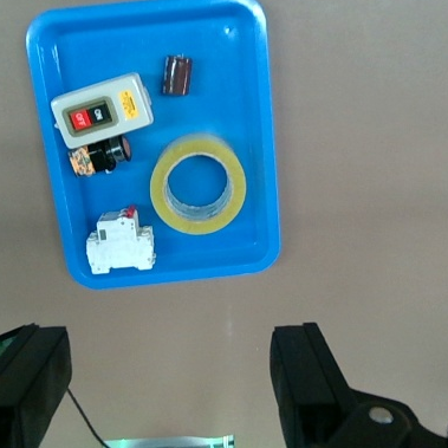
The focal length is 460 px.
The real width of the tape @ 192,219 is roughly 11 cm.
Measured across, the blue tray @ 84,46 comes to 26 cm.
The camera sees the blue tray @ 84,46 at a depth of 53 cm.
The tape @ 192,219 has a depth from the camera of 54 cm.
